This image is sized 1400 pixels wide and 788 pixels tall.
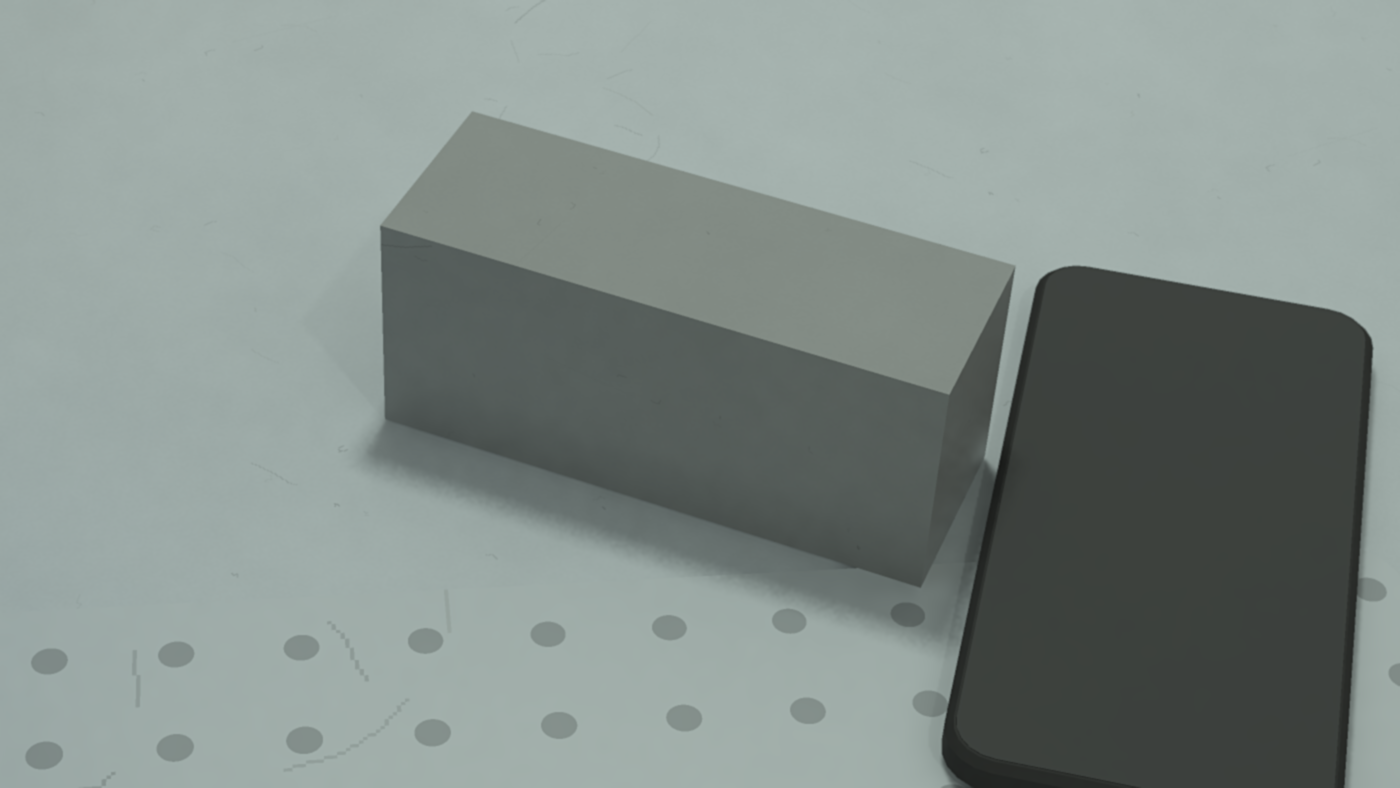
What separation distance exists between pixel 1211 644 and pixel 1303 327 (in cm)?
9.7

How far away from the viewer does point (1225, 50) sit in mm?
686

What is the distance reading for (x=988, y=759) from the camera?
502 millimetres

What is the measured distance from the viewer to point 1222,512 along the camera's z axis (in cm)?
55.3

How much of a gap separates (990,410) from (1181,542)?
0.05 meters

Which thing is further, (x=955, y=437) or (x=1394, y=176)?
(x=1394, y=176)

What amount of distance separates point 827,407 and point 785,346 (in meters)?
0.01

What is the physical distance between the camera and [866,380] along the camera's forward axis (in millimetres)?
518

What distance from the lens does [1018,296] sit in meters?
0.61

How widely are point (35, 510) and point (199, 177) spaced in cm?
10.7

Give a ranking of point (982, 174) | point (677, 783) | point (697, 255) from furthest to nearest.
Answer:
point (982, 174), point (697, 255), point (677, 783)

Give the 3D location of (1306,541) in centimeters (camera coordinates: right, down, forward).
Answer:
(11.5, 2.8, 54.8)

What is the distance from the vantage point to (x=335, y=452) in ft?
1.85

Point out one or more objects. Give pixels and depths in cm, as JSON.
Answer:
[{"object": "phone", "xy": [1168, 545], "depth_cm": 54.5}]

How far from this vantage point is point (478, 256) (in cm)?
53.5

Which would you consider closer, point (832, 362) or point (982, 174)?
point (832, 362)

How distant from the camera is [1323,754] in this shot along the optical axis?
50.7 centimetres

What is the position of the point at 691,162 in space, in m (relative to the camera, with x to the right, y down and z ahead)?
(-0.002, -0.051, 0.642)
